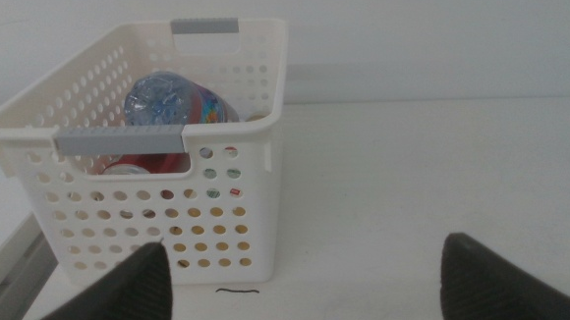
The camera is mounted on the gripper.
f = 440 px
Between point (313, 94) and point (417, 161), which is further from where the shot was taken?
point (313, 94)
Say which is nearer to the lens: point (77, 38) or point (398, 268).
point (398, 268)
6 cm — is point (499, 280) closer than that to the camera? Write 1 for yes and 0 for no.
0
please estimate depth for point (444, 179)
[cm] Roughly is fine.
45 cm
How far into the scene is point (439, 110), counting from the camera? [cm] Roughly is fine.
59 cm
